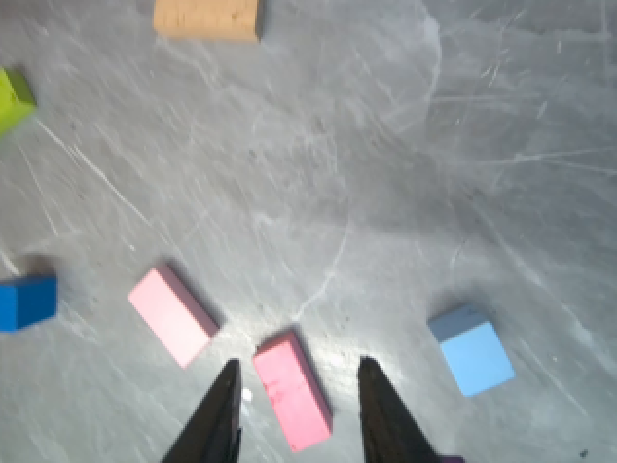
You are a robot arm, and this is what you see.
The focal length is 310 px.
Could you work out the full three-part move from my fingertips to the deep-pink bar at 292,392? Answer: 0.4 cm left / 10.5 cm down / 6.3 cm forward
